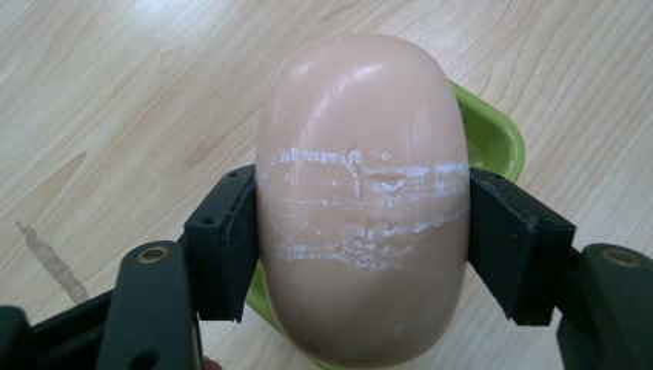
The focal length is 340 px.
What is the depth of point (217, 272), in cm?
6.9
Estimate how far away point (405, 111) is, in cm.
7.7
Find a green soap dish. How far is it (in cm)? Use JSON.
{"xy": [495, 142], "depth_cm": 14.7}
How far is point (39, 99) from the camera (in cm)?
20.6
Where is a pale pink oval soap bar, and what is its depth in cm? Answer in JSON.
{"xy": [364, 170], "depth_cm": 7.3}
